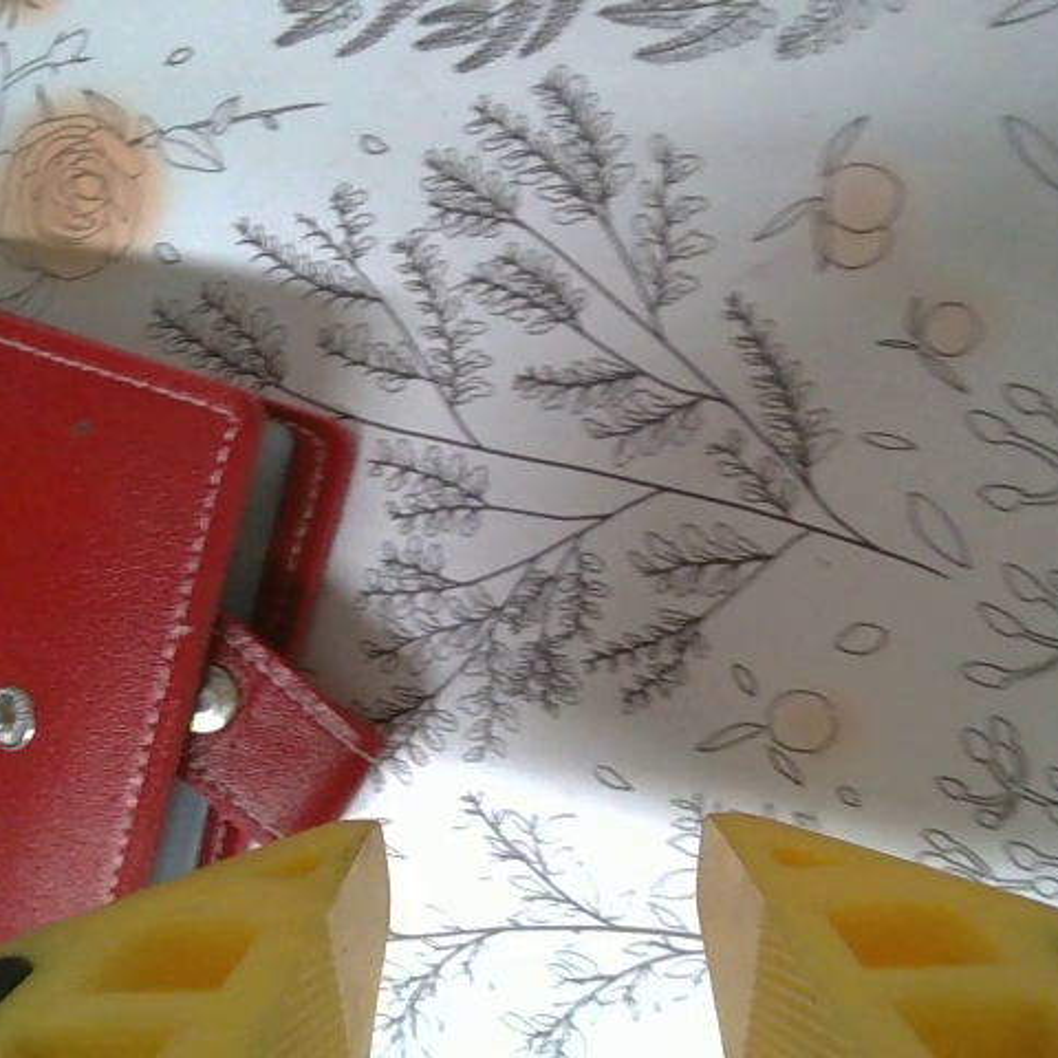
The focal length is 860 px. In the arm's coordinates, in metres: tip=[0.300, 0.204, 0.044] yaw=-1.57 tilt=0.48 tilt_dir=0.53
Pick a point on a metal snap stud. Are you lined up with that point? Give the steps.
Metal snap stud: pixel (9, 715)
Spot straight below the gripper: (597, 767)
Error right in the picture ~ -0.079 m
Error up in the picture ~ 0.009 m
Picture right, in the arm's axes = (cos(yaw), sin(yaw)) = (cos(-1.57), sin(-1.57)) = (0.001, -1.000)
Picture up, in the arm's axes = (-sin(yaw), cos(yaw)) = (1.000, 0.001)
Move = error right * picture right + error up * picture up = -0.079 * (0.001, -1.000) + 0.009 * (1.000, 0.001) = (0.009, 0.079) m
Goal = tip + move = (0.300, 0.204) + (0.009, 0.079) = (0.309, 0.283) m
Length of the move = sqrt(0.009**2 + 0.079**2) = 0.080 m
Lined up (within 0.02 m)? 0.080 >= 0.02, so no
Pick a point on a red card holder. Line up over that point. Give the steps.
Red card holder: pixel (29, 640)
Spot straight below the gripper: (597, 767)
Error right in the picture ~ -0.075 m
Error up in the picture ~ 0.020 m
Picture right, in the arm's axes = (cos(yaw), sin(yaw)) = (cos(-1.57), sin(-1.57)) = (0.001, -1.000)
Picture up, in the arm's axes = (-sin(yaw), cos(yaw)) = (1.000, 0.001)
Move = error right * picture right + error up * picture up = -0.075 * (0.001, -1.000) + 0.020 * (1.000, 0.001) = (0.020, 0.075) m
Goal = tip + move = (0.300, 0.204) + (0.020, 0.075) = (0.320, 0.279) m
Length of the move = sqrt(0.020**2 + 0.075**2) = 0.078 m
Lined up before moving (within 0.02 m)? 0.078 >= 0.02, so no
